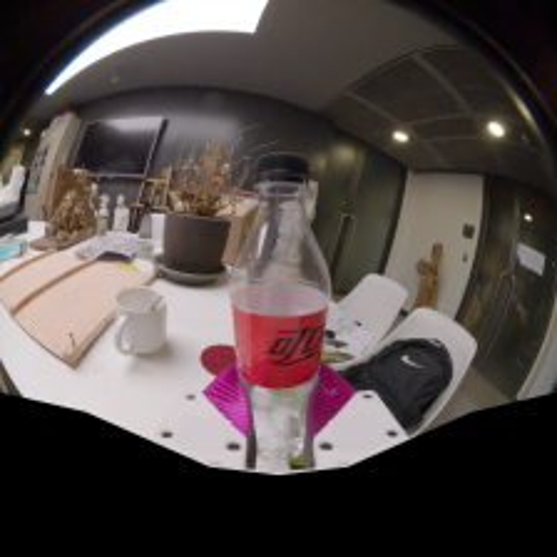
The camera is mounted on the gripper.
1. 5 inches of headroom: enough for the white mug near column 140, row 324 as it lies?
Yes.
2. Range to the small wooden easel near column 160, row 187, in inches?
About 88.1 inches.
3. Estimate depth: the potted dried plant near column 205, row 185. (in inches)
About 25.4 inches.
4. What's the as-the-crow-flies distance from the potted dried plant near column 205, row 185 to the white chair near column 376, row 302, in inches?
About 41.0 inches.
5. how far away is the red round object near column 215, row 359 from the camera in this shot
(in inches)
About 13.3 inches.
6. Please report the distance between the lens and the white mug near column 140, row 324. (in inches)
About 10.1 inches.
